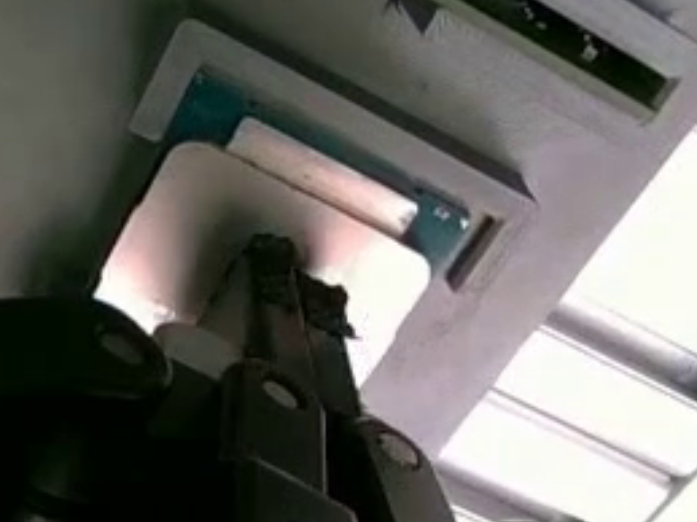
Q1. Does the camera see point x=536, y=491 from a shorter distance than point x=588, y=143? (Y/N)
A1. N

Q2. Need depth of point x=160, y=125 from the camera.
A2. 0.149 meters

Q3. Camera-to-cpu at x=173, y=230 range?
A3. 0.153 meters

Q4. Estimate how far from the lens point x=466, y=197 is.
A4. 0.159 meters

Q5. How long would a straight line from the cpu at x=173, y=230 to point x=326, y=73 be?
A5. 0.032 meters

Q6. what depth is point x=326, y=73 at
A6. 0.160 meters

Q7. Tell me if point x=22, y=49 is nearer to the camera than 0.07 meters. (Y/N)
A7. N

